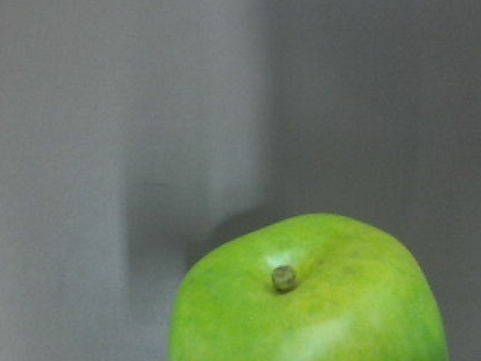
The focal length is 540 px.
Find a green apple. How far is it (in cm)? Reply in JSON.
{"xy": [309, 358], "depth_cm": 13.6}
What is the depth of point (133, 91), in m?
0.196
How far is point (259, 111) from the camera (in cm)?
19.7
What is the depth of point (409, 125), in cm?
19.8
